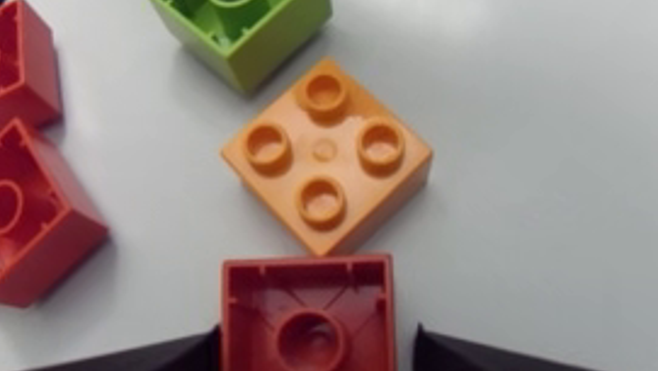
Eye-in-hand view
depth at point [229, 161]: 111 millimeters
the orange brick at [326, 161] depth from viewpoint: 111 millimeters
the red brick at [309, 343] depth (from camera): 103 millimeters
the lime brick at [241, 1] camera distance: 120 millimeters
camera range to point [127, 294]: 124 millimeters
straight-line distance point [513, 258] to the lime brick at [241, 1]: 85 millimeters
